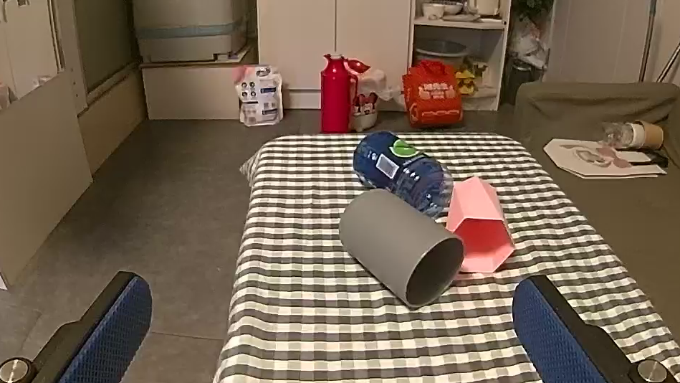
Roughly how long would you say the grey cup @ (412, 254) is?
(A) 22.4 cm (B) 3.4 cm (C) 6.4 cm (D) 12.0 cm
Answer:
D
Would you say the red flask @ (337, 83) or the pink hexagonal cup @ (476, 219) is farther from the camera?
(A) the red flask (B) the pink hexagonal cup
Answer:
A
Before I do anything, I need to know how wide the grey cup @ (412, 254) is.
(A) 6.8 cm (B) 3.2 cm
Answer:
A
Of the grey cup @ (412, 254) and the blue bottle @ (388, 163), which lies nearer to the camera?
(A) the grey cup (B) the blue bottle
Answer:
A
